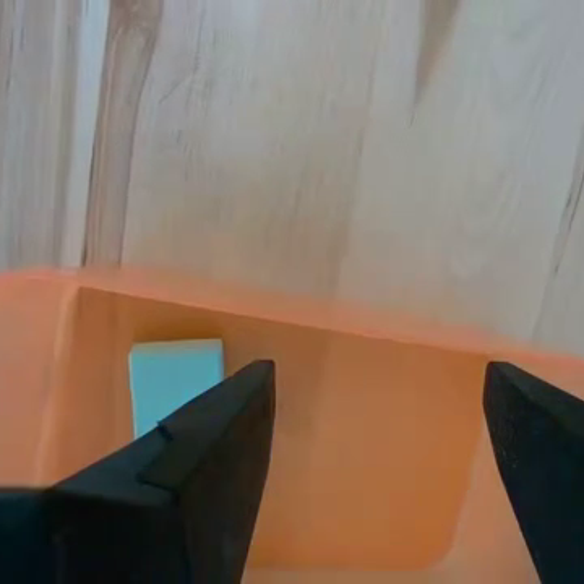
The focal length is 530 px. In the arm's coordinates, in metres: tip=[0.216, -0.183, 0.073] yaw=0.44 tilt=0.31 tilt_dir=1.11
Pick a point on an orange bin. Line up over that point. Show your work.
Orange bin: pixel (386, 511)
Spot straight below the gripper: (309, 310)
Error right in the picture ≈ 0.033 m
Error up in the picture ≈ -0.088 m
Picture right, in the arm's axes = (cos(yaw), sin(yaw)) = (cos(0.44), sin(0.44)) = (0.905, 0.426)
Picture up, in the arm's axes = (-sin(yaw), cos(yaw)) = (-0.426, 0.905)
Move = error right * picture right + error up * picture up = 0.033 * (0.905, 0.426) + (-0.088) * (-0.426, 0.905) = (0.067, -0.066) m
Target = tip + move = (0.216, -0.183) + (0.067, -0.066) = (0.283, -0.249) m
Length of the move = sqrt(0.067^2 + (-0.066)^2) = 0.094 m
Lined up before the move (within 0.02 m)? 0.094 >= 0.02, so no
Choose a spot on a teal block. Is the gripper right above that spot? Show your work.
Teal block: pixel (177, 365)
Spot straight below the gripper: (309, 310)
Error right in the picture ≈ -0.047 m
Error up in the picture ≈ -0.013 m
Picture right, in the arm's axes = (cos(yaw), sin(yaw)) = (cos(0.44), sin(0.44)) = (0.905, 0.426)
Picture up, in the arm's axes = (-sin(yaw), cos(yaw)) = (-0.426, 0.905)
Move = error right * picture right + error up * picture up = -0.047 * (0.905, 0.426) + (-0.013) * (-0.426, 0.905) = (-0.037, -0.032) m
Target = tip + move = (0.216, -0.183) + (-0.037, -0.032) = (0.179, -0.215) m
Length of the move = sqrt((-0.037)^2 + (-0.032)^2) = 0.049 m
Lined up (within 0.02 m)? 0.049 >= 0.02, so no
